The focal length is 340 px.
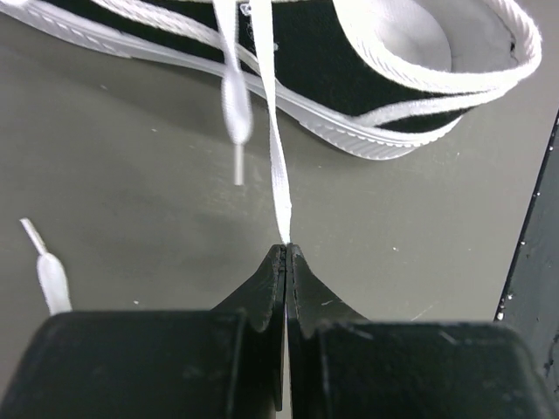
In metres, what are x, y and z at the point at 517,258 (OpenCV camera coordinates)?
(0.170, 0.036, 0.246)

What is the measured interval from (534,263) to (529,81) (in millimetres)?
131

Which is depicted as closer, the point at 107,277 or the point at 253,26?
the point at 253,26

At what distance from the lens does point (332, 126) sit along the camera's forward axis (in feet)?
0.504

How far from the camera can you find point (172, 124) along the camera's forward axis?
16.4 cm

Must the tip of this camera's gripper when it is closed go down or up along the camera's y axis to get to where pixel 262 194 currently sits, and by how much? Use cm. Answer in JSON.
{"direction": "up", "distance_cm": 2.8}

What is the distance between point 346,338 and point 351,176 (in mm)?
171

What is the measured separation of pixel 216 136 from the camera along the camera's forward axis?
0.171 meters

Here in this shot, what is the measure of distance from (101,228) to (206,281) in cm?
5.6

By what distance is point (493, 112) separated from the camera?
227 millimetres

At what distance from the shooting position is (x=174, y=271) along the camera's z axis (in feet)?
0.559

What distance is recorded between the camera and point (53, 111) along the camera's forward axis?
0.148 metres

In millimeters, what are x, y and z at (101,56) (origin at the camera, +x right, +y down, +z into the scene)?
(-82, -69, 152)

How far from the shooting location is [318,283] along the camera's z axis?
0.335 ft

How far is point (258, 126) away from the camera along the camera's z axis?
0.177 m

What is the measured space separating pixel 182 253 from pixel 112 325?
14.2 centimetres

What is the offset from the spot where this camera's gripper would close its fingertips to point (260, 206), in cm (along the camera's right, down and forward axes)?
(-1.3, -2.1, 3.2)

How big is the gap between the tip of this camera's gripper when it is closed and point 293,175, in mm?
53

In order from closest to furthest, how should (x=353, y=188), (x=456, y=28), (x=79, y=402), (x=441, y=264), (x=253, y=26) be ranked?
(x=79, y=402), (x=253, y=26), (x=456, y=28), (x=353, y=188), (x=441, y=264)

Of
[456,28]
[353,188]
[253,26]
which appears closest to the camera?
[253,26]

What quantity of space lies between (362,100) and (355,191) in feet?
0.260

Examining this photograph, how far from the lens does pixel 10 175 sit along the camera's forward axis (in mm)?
145

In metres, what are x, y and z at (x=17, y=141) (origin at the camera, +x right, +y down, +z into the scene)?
(-0.114, -0.029, 0.145)

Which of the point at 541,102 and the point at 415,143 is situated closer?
the point at 415,143

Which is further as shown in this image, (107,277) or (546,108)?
(546,108)

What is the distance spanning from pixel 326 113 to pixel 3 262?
0.154 m

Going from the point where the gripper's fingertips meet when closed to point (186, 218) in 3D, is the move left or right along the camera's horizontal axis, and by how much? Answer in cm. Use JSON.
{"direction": "left", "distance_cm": 5.0}
